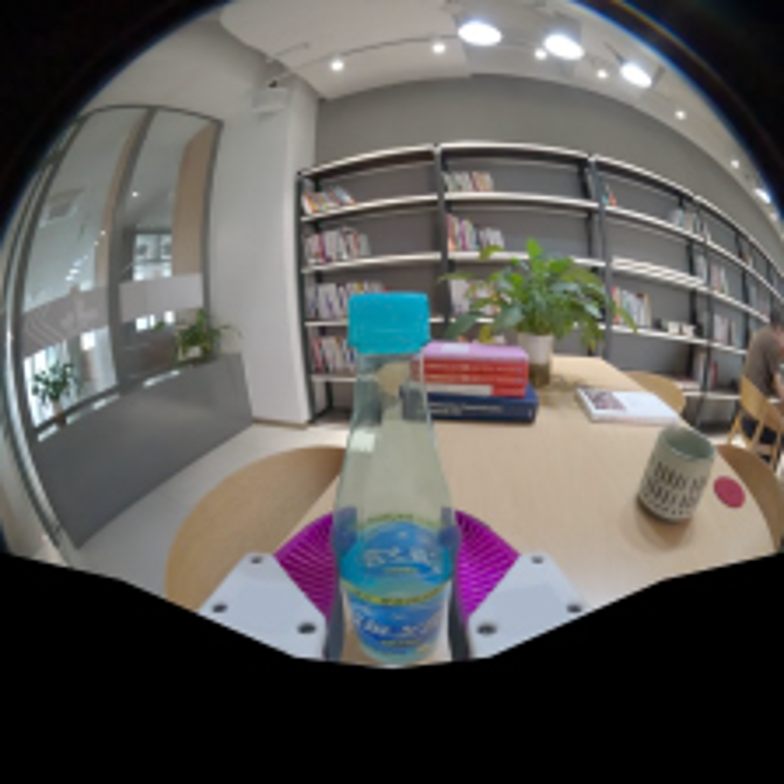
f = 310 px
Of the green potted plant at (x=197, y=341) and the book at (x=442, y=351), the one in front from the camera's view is the book.
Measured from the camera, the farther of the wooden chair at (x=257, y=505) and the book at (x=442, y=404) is the book.
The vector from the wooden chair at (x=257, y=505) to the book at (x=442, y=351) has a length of 16.7 in.
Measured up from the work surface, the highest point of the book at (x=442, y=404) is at 1.7 in.
